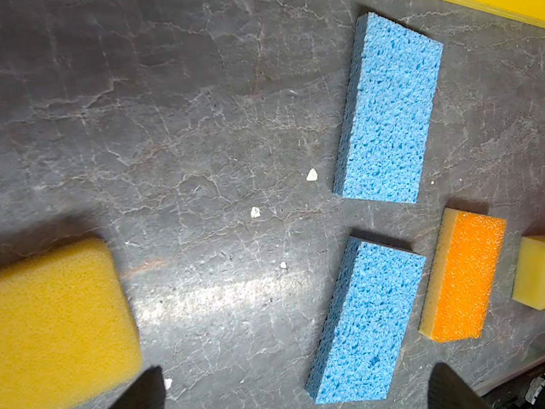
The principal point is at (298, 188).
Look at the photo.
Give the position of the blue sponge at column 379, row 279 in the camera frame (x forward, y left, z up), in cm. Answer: [26.9, -6.5, -6.6]
